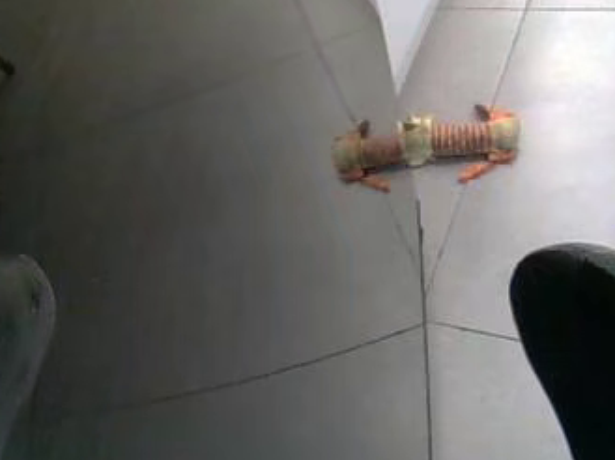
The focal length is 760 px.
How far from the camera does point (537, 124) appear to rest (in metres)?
1.081

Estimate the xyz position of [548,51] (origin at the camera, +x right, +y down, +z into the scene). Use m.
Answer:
(0.360, -0.269, 1.170)

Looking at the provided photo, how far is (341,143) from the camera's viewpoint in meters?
1.141

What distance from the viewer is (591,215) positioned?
38.01 inches

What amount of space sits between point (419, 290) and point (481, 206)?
0.151 m

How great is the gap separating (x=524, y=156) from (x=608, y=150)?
4.07 inches

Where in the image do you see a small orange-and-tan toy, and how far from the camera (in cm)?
[425,143], 109.2 cm

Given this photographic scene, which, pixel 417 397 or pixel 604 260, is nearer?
pixel 604 260

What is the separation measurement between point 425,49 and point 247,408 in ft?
2.144

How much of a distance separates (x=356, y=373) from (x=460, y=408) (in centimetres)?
12.6

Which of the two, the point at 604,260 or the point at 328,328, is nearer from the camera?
the point at 604,260

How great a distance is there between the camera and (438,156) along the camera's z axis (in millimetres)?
1086

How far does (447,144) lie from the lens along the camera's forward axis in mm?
1084

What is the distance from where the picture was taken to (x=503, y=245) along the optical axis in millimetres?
970

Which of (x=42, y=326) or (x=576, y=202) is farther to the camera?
(x=576, y=202)

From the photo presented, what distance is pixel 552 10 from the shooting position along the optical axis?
4.020 ft

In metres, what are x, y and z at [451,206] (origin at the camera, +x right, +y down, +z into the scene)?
(0.189, -0.031, 1.030)

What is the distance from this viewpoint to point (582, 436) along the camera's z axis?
0.094 m
